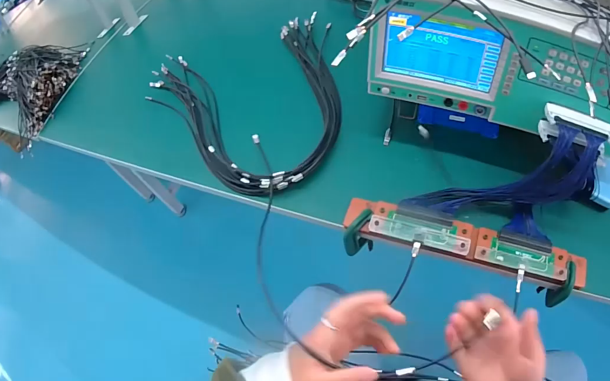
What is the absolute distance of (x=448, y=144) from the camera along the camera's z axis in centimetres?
54.4

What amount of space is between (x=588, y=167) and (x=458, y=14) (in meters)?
0.26

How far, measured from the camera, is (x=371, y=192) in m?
0.53

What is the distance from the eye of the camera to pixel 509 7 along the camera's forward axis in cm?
34.6

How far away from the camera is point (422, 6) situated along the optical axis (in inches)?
15.35

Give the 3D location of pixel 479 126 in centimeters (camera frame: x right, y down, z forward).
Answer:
(28.5, -11.4, 54.6)

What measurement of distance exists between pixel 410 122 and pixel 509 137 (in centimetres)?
17.2

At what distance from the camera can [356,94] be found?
2.086ft

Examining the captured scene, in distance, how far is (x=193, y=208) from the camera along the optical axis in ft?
4.70

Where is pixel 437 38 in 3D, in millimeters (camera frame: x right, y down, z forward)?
(162, -206, 424)

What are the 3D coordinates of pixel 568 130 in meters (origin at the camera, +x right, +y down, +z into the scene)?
(0.330, -0.088, 0.367)

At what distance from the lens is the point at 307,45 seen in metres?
0.74

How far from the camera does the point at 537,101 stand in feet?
1.32

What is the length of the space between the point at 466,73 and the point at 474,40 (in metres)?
0.05

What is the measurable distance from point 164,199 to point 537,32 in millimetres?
1393

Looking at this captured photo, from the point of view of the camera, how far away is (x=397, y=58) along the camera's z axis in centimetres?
46.9
